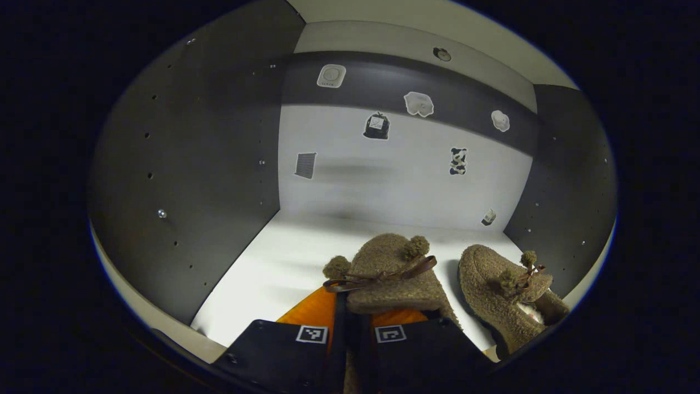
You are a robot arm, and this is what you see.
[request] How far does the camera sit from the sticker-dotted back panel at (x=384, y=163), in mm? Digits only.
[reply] 284
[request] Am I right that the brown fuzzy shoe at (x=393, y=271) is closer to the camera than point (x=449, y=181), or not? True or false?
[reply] true
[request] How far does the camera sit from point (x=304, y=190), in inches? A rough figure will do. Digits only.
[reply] 13
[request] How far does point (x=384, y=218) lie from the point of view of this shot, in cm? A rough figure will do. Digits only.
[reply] 34
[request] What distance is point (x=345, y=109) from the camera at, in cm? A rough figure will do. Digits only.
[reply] 24
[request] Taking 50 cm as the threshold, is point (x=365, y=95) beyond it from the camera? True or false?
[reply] false
